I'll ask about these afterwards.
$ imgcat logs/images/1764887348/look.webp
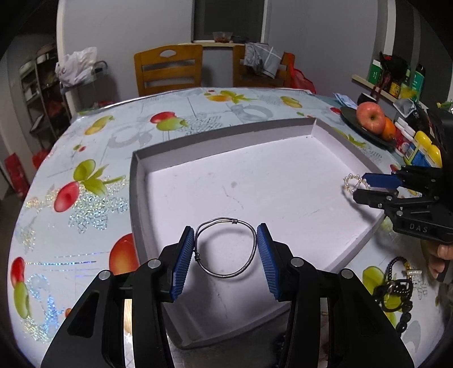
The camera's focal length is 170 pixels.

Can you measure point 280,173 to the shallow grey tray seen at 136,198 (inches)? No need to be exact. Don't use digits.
Six inches.

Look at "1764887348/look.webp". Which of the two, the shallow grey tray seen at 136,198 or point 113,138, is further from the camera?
Point 113,138.

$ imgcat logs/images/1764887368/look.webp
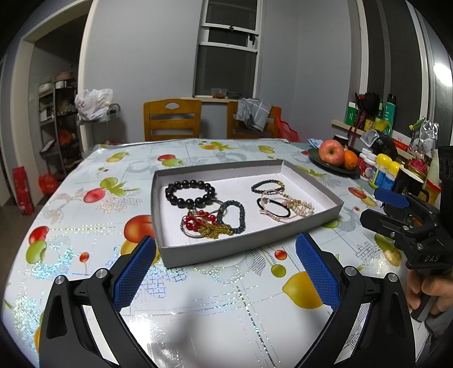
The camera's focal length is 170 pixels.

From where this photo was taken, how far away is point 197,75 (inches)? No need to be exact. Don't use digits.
Forty-six inches.

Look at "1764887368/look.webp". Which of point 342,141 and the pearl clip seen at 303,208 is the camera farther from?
Point 342,141.

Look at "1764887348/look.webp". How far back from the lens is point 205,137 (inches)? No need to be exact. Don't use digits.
Eight inches.

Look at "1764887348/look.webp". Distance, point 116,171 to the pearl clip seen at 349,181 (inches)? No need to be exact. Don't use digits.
Thirteen inches.

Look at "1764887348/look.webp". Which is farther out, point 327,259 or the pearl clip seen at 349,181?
The pearl clip seen at 349,181.

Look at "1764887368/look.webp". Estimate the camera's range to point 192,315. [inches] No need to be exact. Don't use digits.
Five inches.

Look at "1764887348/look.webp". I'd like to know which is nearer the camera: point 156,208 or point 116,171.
Point 156,208.

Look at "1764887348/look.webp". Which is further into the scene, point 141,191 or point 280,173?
Point 280,173.

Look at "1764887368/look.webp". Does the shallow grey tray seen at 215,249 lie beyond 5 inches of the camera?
Yes.

